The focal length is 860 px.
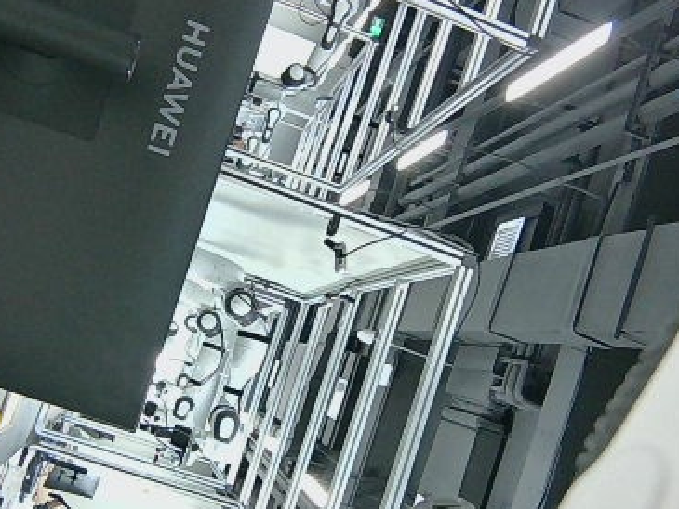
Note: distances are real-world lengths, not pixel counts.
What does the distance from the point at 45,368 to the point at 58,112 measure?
0.199 metres

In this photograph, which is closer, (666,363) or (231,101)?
(666,363)

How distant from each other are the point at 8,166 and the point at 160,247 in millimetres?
132

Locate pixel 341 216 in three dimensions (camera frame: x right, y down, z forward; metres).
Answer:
(0.004, -0.099, 2.276)

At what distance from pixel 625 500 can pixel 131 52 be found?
556mm

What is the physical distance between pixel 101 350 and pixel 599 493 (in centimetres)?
59.6

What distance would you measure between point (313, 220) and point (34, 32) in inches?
71.71

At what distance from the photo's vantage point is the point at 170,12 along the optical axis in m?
0.672

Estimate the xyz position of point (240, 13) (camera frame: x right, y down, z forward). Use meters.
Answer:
(-0.077, -0.186, 0.680)

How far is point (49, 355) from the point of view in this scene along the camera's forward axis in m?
0.655

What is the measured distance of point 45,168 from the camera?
25.82 inches

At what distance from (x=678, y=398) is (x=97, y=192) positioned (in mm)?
601

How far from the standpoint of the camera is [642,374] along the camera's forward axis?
0.526 feet

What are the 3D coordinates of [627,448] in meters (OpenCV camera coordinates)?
(0.036, 0.024, 0.108)

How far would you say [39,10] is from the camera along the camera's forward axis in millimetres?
588

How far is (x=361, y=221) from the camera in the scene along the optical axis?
7.476 ft

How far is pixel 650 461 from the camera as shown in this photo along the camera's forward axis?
10.5cm

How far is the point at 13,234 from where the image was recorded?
653 millimetres

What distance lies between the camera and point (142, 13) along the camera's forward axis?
66.8 cm
